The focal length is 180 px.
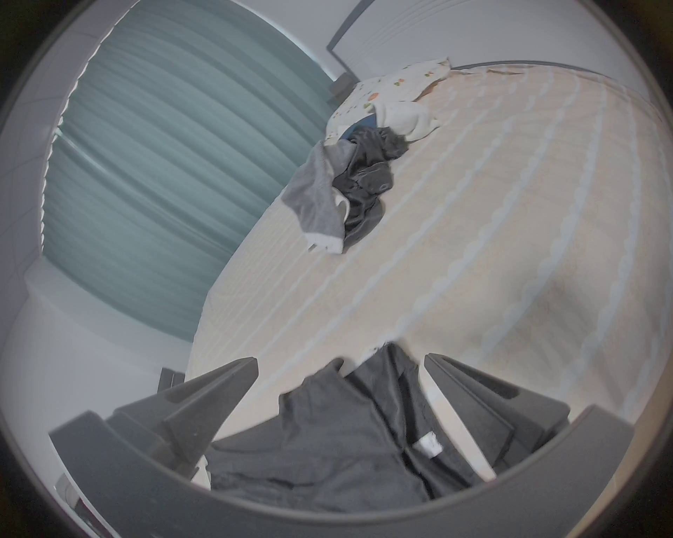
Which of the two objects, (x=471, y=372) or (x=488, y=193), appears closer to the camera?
(x=471, y=372)

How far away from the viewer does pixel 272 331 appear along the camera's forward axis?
0.376m

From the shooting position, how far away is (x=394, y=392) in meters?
0.154

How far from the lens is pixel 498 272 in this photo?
5.78 inches

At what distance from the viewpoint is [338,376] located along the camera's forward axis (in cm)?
20.8

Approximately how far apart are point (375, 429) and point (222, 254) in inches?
71.86

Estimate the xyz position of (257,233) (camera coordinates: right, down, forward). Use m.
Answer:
(-0.452, -0.204, 0.981)

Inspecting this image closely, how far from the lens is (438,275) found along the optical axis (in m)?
0.195

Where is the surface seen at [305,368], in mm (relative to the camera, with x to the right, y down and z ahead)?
(-48, 156, 262)

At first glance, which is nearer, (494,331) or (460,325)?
(494,331)

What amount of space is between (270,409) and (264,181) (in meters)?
1.517

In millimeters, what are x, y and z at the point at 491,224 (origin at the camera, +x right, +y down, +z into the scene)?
(182, -53, 170)

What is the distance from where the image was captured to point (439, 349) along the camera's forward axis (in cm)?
15.7

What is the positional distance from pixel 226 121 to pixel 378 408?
1.700 metres

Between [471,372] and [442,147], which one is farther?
[442,147]

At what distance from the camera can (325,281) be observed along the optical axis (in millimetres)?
333

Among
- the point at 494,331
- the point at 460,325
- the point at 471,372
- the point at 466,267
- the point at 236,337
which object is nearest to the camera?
the point at 471,372

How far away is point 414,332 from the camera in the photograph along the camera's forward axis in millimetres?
184

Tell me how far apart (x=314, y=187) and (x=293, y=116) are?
128.9 cm

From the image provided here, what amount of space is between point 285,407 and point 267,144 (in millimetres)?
1577

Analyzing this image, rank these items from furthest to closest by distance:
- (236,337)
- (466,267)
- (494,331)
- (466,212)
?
1. (236,337)
2. (466,212)
3. (466,267)
4. (494,331)

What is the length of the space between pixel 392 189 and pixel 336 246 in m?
0.158

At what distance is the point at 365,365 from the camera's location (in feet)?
0.649
